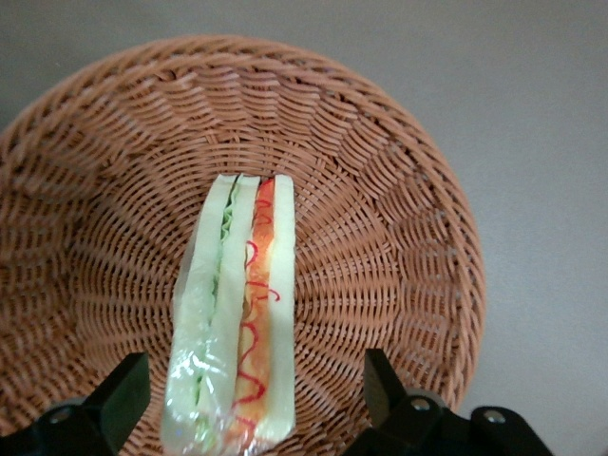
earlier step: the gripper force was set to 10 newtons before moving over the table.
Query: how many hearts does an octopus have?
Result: three hearts
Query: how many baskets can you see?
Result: there is one basket.
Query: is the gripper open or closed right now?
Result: the gripper is open, with its two jaws spread apart.
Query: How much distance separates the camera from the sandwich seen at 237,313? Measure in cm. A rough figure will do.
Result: The picture puts the sandwich seen at 237,313 at a depth of 16 centimetres.
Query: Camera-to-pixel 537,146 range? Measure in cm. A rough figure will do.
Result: Along the camera's viewing axis, pixel 537,146 is 25 centimetres out.
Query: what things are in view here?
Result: a wrapped sandwich, a brown woven basket, a grey surface and two black gripper jaws.
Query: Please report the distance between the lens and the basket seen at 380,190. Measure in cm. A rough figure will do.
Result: Judging by eye, the basket seen at 380,190 is 23 centimetres from the camera.
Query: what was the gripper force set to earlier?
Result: it was set to 10 newtons.
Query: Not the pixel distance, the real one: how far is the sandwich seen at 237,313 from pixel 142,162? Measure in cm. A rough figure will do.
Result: The distance separating the sandwich seen at 237,313 and pixel 142,162 is roughly 13 centimetres.
